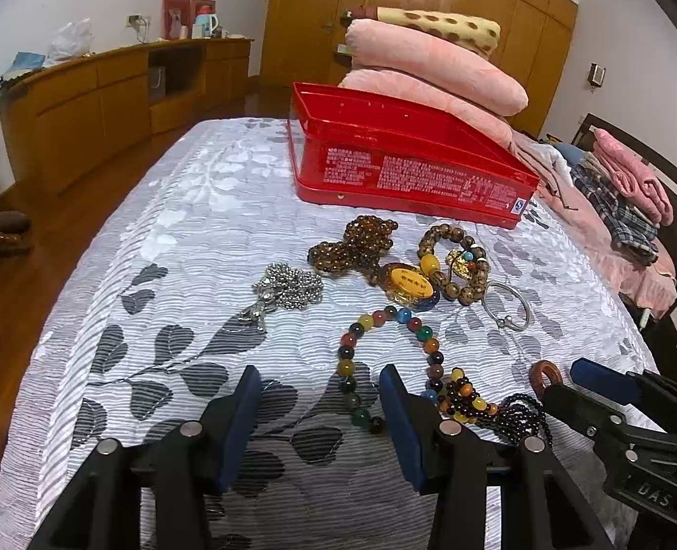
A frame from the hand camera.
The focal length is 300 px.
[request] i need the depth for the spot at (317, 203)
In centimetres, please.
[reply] 23 centimeters.
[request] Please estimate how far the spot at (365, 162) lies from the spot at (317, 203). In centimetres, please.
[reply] 5 centimeters.
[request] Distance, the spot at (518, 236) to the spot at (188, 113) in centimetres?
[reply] 205 centimeters.
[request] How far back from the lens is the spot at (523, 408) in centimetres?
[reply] 13 centimeters.
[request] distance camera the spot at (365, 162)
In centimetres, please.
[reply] 21 centimeters.
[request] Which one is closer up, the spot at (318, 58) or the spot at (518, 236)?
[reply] The spot at (518, 236).
